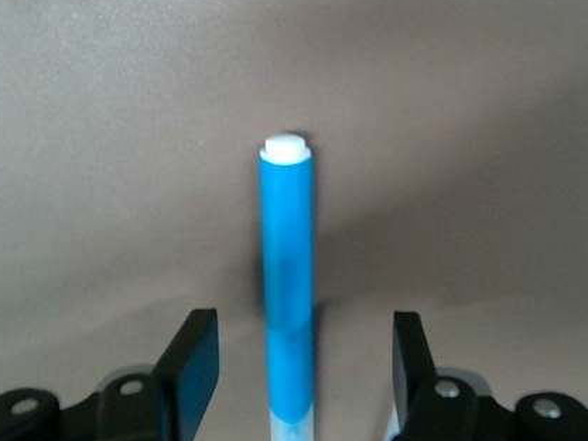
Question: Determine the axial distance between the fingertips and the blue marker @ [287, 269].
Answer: About 1.1 centimeters, forward only.

